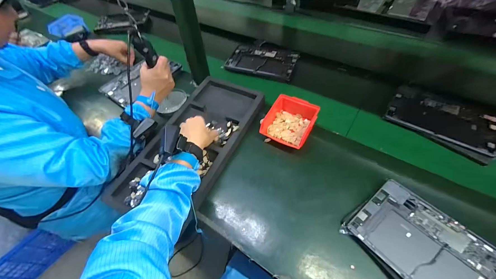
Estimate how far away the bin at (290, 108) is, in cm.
60.8
